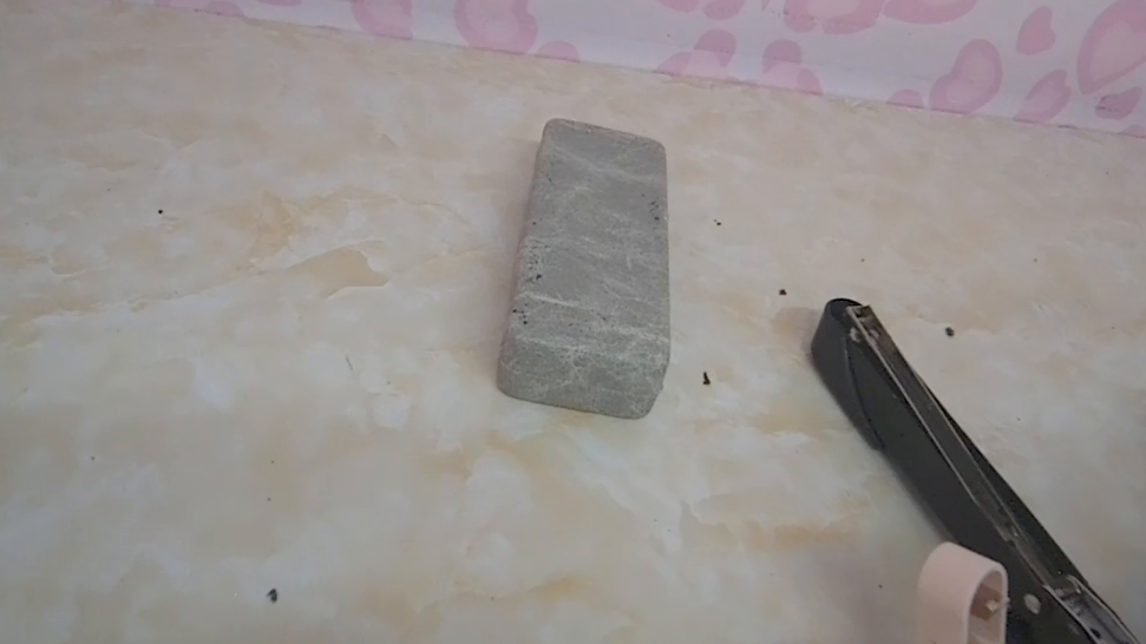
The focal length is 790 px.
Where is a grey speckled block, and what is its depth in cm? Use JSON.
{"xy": [590, 265], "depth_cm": 33.7}
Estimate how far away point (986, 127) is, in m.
0.604
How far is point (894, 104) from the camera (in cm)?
59.8
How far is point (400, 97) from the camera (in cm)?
46.7
